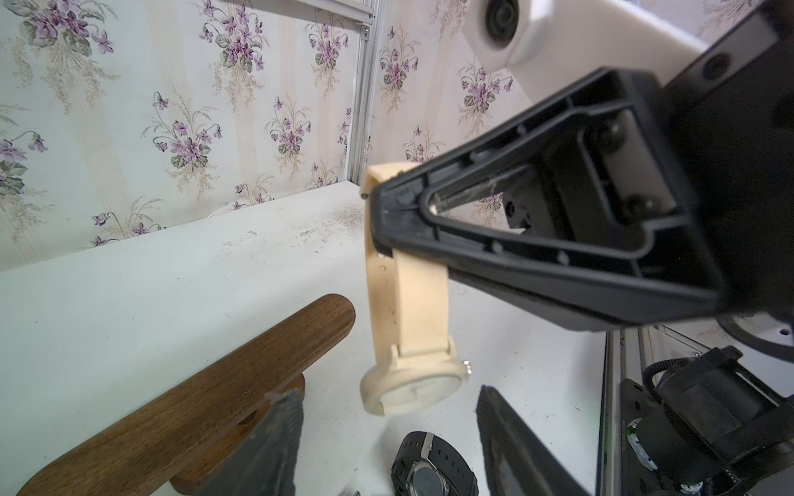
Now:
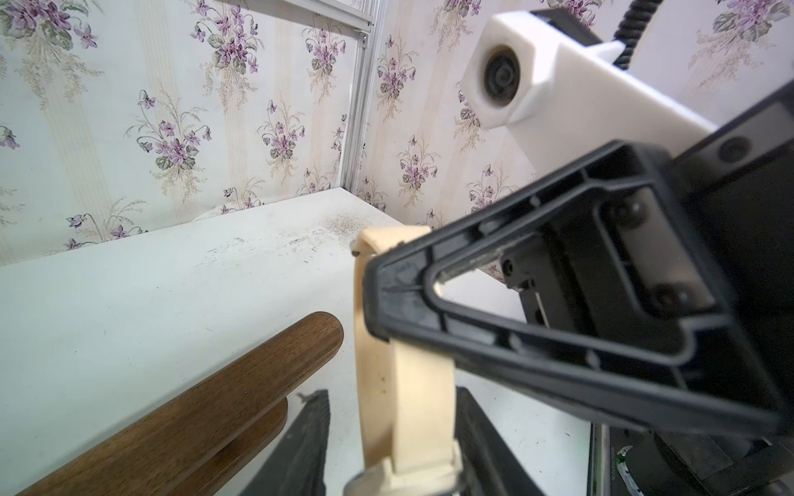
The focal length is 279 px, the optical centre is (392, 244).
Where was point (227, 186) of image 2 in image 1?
[239, 183]
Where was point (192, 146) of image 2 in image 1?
[204, 144]
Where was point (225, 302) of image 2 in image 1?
[241, 290]
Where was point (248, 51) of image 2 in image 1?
[254, 49]
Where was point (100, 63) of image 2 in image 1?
[117, 68]
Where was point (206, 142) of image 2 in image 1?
[217, 140]
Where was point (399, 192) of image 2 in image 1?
hidden
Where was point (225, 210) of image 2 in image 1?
[237, 206]
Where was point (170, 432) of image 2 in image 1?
[199, 399]
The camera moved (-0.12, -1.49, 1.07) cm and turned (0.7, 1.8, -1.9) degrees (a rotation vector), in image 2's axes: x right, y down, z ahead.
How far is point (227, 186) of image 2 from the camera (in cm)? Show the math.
Same point in image 1: (239, 183)
Lens distortion: small
Corrected for the turn = (239, 183) rotated by (-0.7, -1.8, 1.9) degrees = (230, 180)
Shift in y = 180 - 186 = -6 px, too small to triangulate
Depth by eye ~ 60.1 cm
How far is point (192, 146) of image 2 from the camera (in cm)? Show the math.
Same point in image 1: (204, 144)
Lens distortion: small
Corrected for the turn = (204, 144) rotated by (-0.7, -1.8, 1.9) degrees = (195, 139)
Shift in y = 139 - 146 = -7 px, too small to triangulate
Depth by eye ~ 51.6 cm
